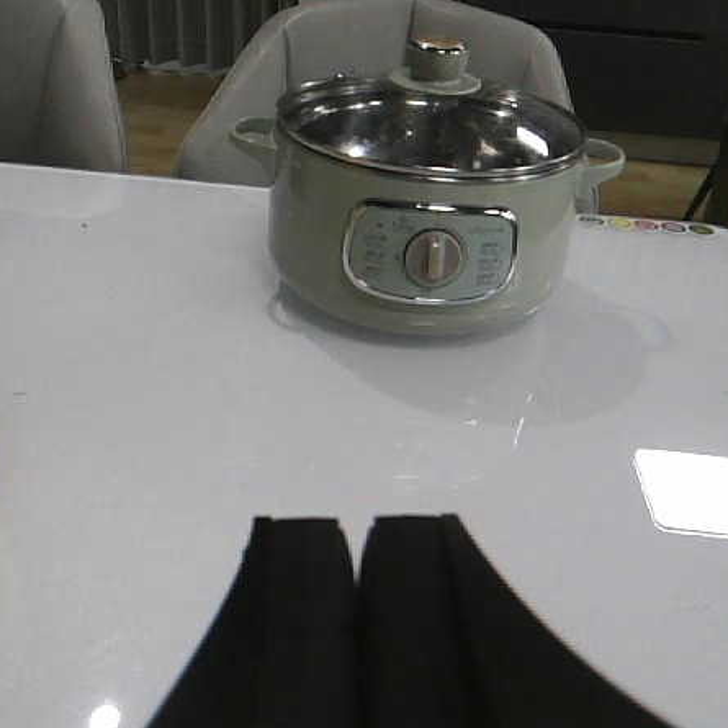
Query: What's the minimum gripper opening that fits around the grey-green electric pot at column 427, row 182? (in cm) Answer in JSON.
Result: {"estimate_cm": 24.8}
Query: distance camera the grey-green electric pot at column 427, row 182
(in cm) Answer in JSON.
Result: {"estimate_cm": 52.6}
